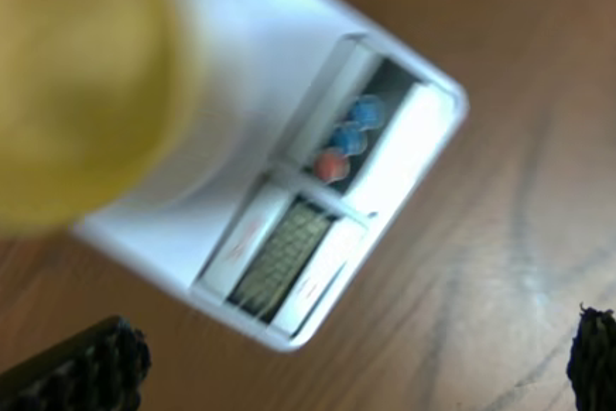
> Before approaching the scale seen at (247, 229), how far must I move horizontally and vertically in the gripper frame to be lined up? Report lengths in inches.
left 2.0 inches, then down 1.5 inches
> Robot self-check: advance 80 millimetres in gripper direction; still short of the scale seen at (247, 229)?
yes
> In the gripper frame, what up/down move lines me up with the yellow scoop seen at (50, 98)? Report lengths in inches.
up 0.8 inches
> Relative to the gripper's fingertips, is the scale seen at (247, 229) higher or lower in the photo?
higher
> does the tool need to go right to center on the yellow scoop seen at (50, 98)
no
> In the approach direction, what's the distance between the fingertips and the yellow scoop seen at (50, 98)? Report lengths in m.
0.116 metres
